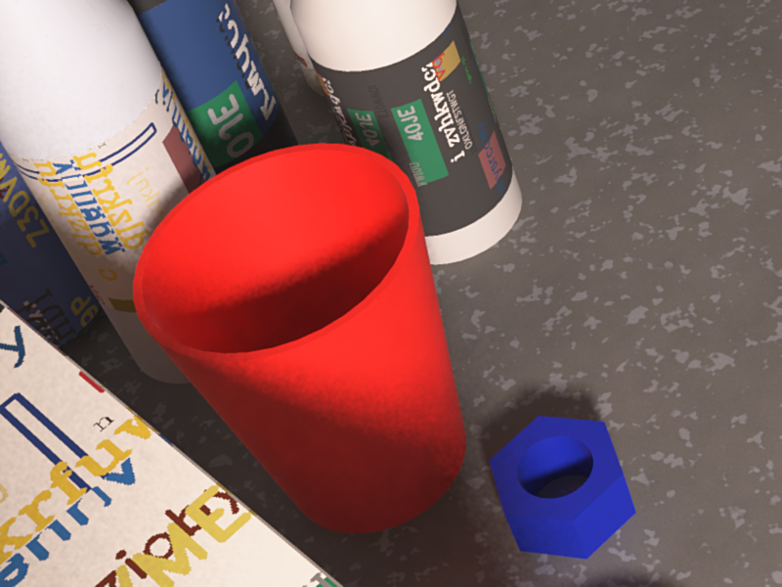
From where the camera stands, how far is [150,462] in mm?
365

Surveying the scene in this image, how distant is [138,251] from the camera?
566 millimetres

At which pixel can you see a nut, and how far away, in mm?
[550,462], 524 mm

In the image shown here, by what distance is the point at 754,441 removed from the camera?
516 millimetres

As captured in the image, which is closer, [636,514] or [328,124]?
[636,514]

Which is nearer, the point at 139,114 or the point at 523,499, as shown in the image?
the point at 523,499

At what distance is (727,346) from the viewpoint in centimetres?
54.7

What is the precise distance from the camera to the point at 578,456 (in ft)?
1.71

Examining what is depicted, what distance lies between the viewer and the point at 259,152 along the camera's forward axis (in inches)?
25.18

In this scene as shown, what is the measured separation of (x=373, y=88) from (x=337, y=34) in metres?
0.02

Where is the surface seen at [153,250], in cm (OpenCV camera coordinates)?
(-7.4, -1.3, 50.8)

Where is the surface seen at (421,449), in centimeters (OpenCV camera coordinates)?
(1.0, 4.9, 51.6)

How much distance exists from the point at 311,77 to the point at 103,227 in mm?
181

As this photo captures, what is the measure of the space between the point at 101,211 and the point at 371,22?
111 millimetres

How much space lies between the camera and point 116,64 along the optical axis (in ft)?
1.72

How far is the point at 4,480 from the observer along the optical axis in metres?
0.38

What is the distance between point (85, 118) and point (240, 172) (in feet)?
0.18

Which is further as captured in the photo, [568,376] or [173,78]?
[173,78]
